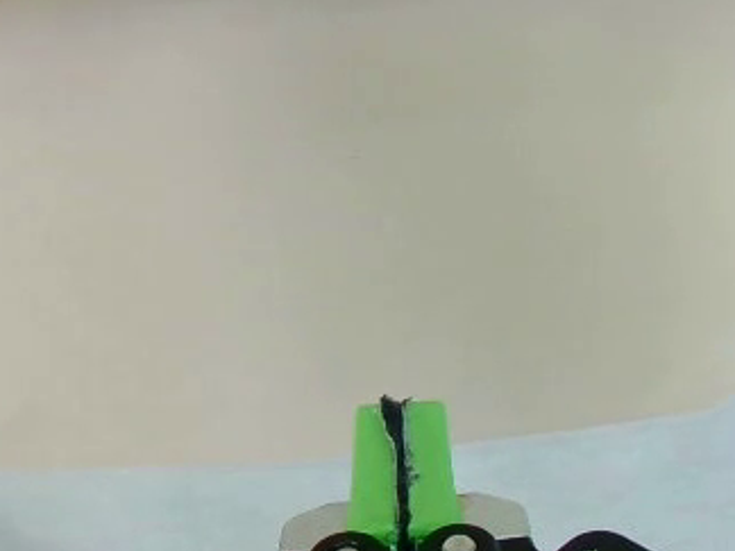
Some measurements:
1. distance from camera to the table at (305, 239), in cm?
~43.9 cm
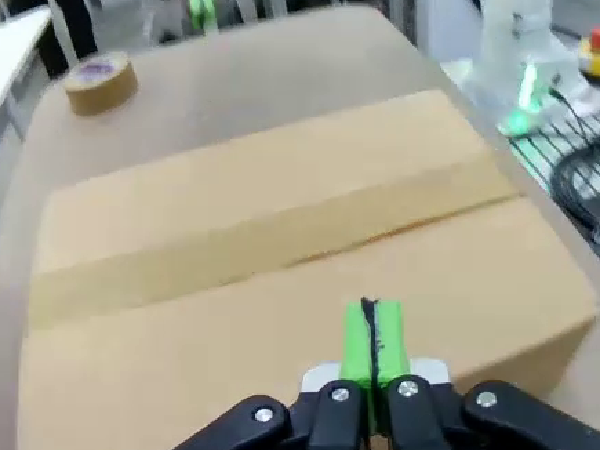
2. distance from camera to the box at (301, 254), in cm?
~31.4 cm
